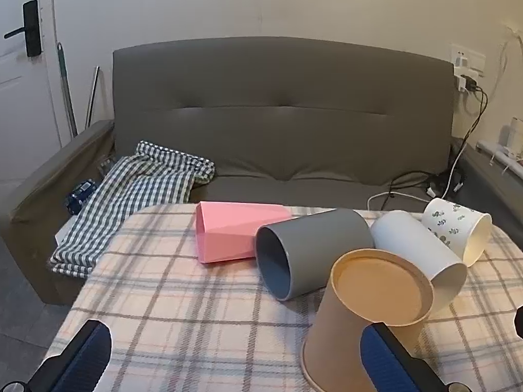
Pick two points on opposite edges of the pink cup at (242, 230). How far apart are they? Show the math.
Physical size ≈ 5.8 cm
Endpoints: (241, 259), (243, 203)
Size in the image = sqrt((243 - 241)^2 + (259 - 203)^2) = 56 px
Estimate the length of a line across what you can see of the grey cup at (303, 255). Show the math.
Physical size ≈ 11.8 cm
Endpoints: (258, 267), (372, 238)
Size in the image = sqrt((372 - 258)^2 + (267 - 238)^2) = 118 px
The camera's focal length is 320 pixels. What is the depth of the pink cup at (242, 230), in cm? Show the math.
Distance from the camera = focal length * physical size / size in the image = 320 * 5.8 / 56 = 33.1 cm
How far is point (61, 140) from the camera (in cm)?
117.8
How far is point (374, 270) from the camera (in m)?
0.205
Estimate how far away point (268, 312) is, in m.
0.282
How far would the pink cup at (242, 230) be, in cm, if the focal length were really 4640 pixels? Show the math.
Distance from the camera = focal length * physical size / size in the image = 4640 * 5.8 / 56 = 480.6 cm
